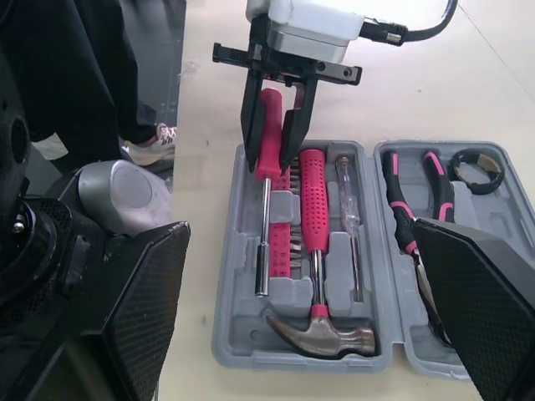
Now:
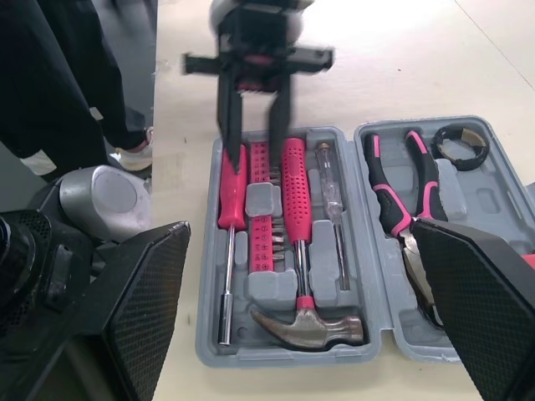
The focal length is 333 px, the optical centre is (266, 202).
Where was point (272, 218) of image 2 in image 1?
[290, 226]
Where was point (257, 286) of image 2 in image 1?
[273, 291]
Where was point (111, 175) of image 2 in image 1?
[129, 170]
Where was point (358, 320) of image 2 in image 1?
[370, 332]
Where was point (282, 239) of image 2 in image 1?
[299, 247]
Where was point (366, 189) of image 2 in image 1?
[384, 205]
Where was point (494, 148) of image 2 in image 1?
[509, 175]
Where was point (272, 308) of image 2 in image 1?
[287, 314]
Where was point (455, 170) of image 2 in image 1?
[470, 193]
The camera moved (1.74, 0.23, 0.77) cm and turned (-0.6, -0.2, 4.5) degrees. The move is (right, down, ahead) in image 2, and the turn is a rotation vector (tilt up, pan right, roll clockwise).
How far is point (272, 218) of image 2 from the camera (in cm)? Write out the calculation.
In image 1: (290, 226)
Lens distortion: small
Without the rotation = (290, 226) rotated by (0.6, 0.2, -4.5) degrees = (293, 221)
Parallax in x = 293 - 272 = 21 px
Pixels from centre = 293 - 266 = 27 px
Depth = (focal length × move right - pixels from centre × move ahead) / parallax = (333 × 1.74 - 27 × 0.77) / 21 = (579.42 - 20.79) / 21 = 558.63 / 21 = 26.6 cm
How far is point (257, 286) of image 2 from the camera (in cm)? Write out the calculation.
In image 1: (273, 291)
Lens distortion: small
Without the rotation = (273, 291) rotated by (0.6, 0.2, -4.5) degrees = (281, 286)
Parallax in x = 281 - 257 = 24 px
Pixels from centre = 281 - 266 = 15 px
Depth = (focal length × move right - pixels from centre × move ahead) / parallax = (333 × 1.74 - 15 × 0.77) / 24 = (579.42 - 11.55) / 24 = 567.87 / 24 = 23.7 cm
